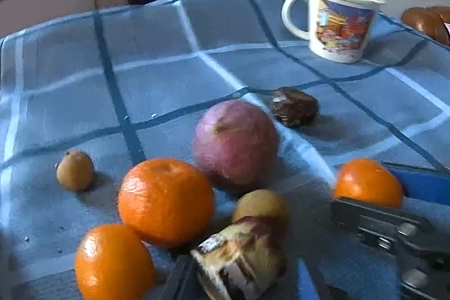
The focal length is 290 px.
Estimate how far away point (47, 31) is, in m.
0.248
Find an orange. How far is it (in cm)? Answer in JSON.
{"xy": [165, 200], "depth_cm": 12.2}
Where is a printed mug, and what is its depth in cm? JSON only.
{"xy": [343, 9], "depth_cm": 26.9}
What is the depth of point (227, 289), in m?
0.101
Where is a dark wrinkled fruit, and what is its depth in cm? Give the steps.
Position in the image: (293, 106)
Edges: (271, 97), (313, 118)
Size in pixels = sqrt((313 - 271)^2 + (118 - 97)^2) = 47 px
Real size: about 3.6 cm
Depth = focal length * real size / size in pixels = 290 * 3.6 / 47 = 22.2 cm
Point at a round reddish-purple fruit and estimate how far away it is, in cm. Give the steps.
Position in the image: (236, 141)
Edges: (219, 187), (250, 104)
Size in pixels = sqrt((250 - 219)^2 + (187 - 104)^2) = 89 px
Real size: about 4.6 cm
Depth = focal length * real size / size in pixels = 290 * 4.6 / 89 = 15.0 cm
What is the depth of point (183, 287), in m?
0.095
